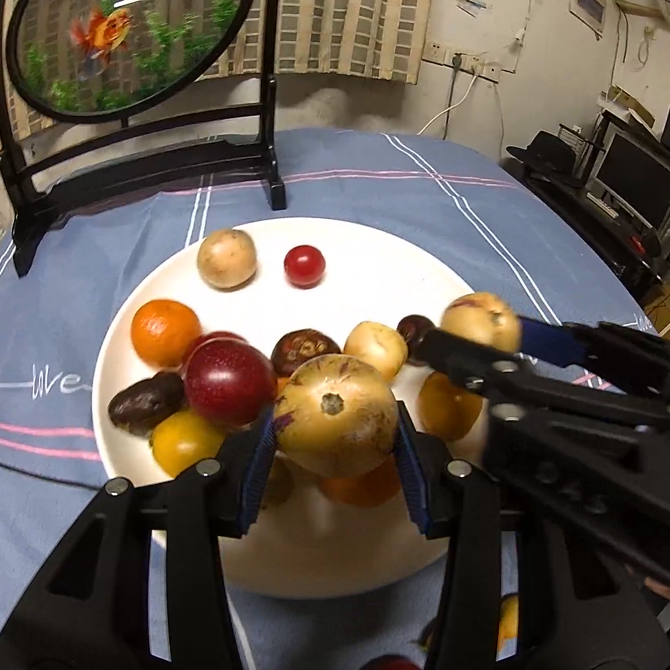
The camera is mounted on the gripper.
<question>Suppose scene points in front of the lens get negative z values. Which object's z is the maximum of the two, the small red tomato seen at column 304, row 266 or the dark red plum?</question>
<answer>the dark red plum</answer>
<question>Which of the small red tomato seen at column 304, row 266 or the round tan fruit seen at column 335, row 407 has the larger y coordinate if y increases downward in the image?</question>
<answer>the round tan fruit</answer>
<question>Would the round tan fruit seen at column 335, row 407 have a bigger row number than the small red tomato seen at column 304, row 266 in an image array where row 0 is the top?</question>
<answer>yes</answer>
<question>With one ping from a sonar on the camera, would it pick up the echo off the dark red plum before the one off the small red tomato seen at column 304, row 266?</question>
<answer>yes</answer>
<question>To bring the dark red plum horizontally closer to the round tan fruit seen at column 335, row 407, is moving it rightward in the image the wrong way?</question>
<answer>no</answer>
<question>If the camera pans left, will the dark red plum drift toward the middle of the frame?</question>
<answer>yes</answer>
